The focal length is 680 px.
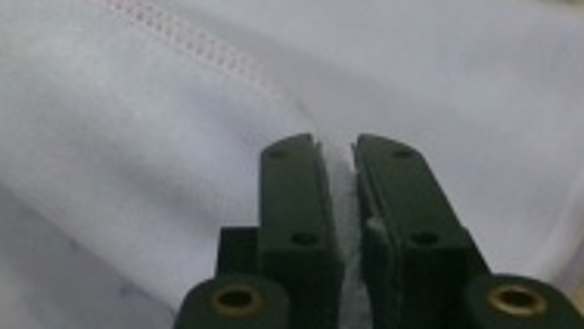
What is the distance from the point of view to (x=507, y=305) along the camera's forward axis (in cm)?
7.1

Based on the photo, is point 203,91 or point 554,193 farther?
point 554,193

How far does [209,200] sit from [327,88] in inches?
3.95

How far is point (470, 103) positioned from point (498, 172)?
0.029 m

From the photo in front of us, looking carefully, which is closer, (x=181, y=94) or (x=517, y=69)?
(x=181, y=94)

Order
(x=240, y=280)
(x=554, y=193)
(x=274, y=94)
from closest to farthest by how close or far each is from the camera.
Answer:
(x=240, y=280), (x=274, y=94), (x=554, y=193)

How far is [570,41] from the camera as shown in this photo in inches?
9.31

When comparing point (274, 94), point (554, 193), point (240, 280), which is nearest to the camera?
point (240, 280)

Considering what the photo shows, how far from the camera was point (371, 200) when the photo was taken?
0.093 m

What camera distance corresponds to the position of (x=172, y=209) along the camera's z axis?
164 mm

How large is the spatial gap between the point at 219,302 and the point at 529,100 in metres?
0.183

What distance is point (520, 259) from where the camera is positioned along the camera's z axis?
0.200m

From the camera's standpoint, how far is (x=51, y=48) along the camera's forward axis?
17.6 centimetres

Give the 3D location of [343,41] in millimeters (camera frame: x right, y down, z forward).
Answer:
(19, -47, 256)

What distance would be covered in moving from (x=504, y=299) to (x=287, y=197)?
31mm

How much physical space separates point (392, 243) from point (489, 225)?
13.6 centimetres

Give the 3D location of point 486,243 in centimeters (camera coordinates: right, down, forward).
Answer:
(5.8, 2.4, 20.5)

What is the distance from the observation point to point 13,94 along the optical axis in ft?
0.601

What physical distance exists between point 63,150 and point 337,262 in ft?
0.385

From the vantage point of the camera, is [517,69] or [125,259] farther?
[517,69]

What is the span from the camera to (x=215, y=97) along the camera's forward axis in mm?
153

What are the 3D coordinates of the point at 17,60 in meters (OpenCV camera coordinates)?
(-0.075, -0.029, 0.183)

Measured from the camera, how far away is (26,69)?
0.181 metres
